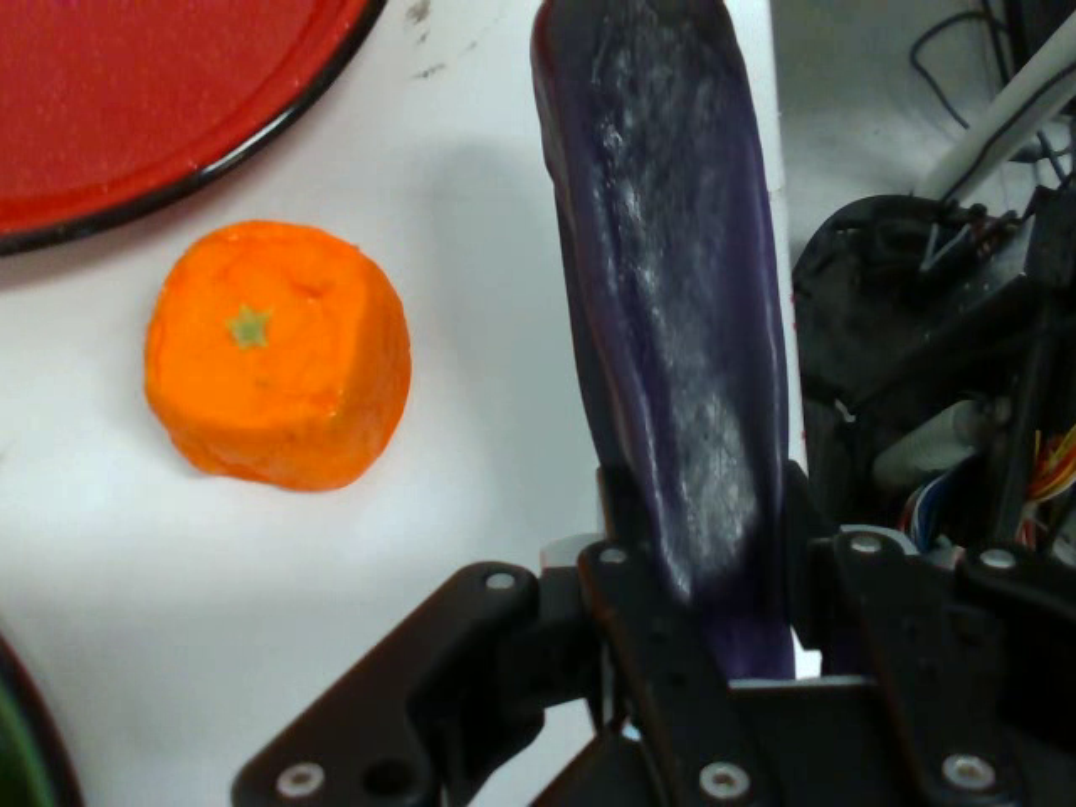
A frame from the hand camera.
If the wrist camera were aimed at the orange fruit at pixel (x=278, y=352), which way should it pan to aim at the eggplant, left or right? Answer: right
To stack the orange fruit at pixel (x=278, y=352) on top of the eggplant, which way across the picture must the orange fruit at pixel (x=278, y=352) be moved, left or right? Answer: right
